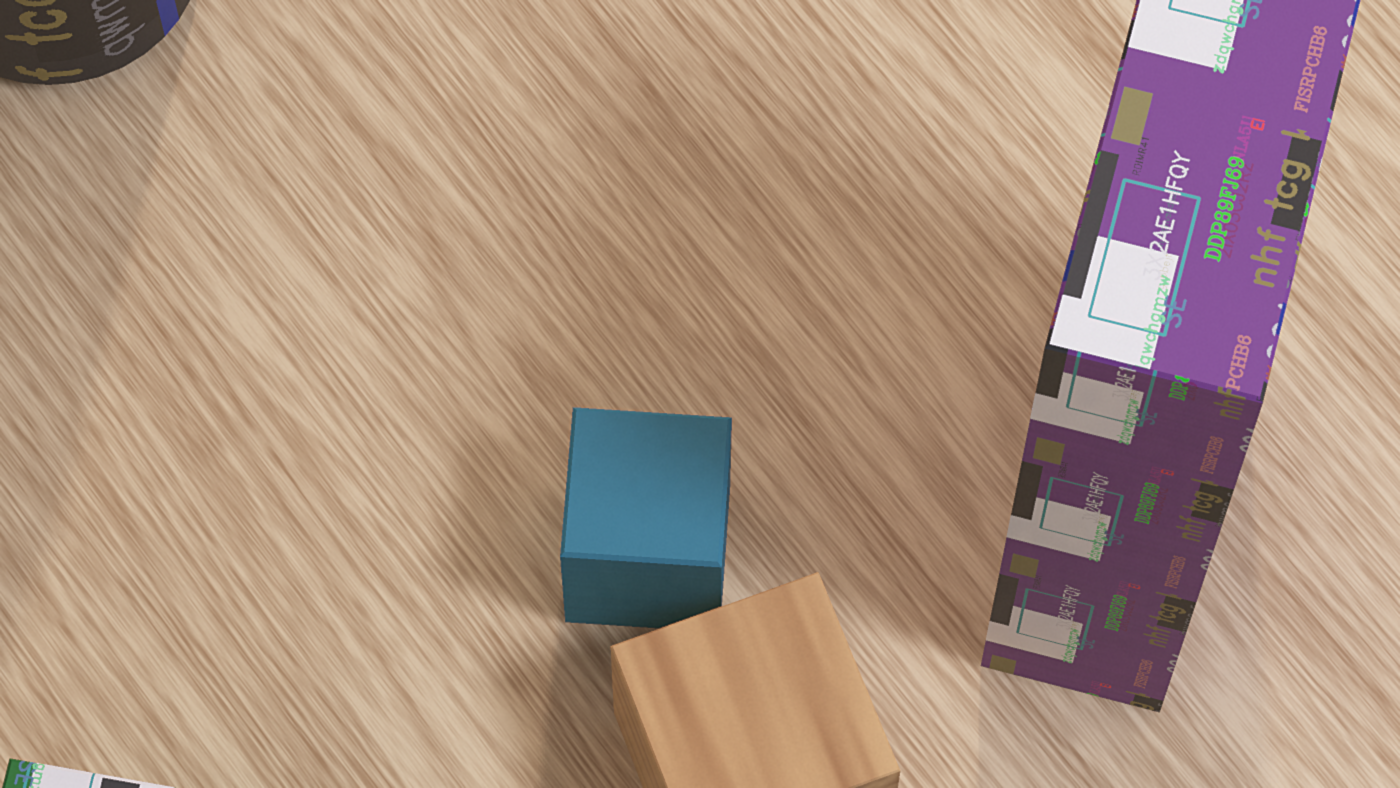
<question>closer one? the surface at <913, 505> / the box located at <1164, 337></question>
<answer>Looks like the box located at <1164, 337>.</answer>
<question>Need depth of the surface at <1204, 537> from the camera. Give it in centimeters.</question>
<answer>Somewhere near 82.8 cm.</answer>
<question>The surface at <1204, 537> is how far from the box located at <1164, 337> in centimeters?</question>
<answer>Approximately 7.4 cm.</answer>
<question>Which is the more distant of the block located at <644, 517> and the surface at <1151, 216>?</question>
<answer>I'd go with the block located at <644, 517>.</answer>
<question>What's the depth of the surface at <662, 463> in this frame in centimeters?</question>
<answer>The surface at <662, 463> sits about 90.3 cm away.</answer>
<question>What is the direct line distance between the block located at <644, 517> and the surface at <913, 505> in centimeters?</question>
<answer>Roughly 7.6 cm in a straight line.</answer>
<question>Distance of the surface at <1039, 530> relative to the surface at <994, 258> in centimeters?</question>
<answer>About 13.4 cm, straight-line.</answer>
